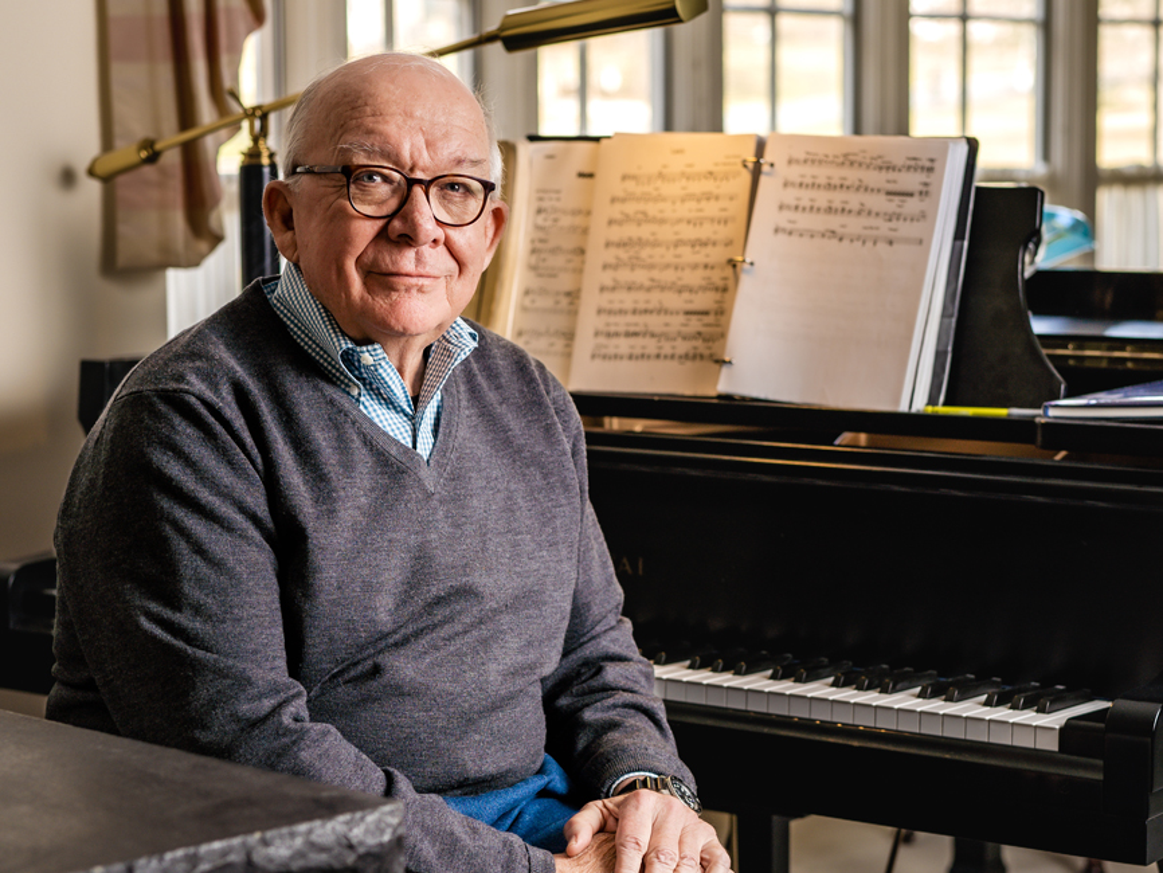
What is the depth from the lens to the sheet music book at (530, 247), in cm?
238.9
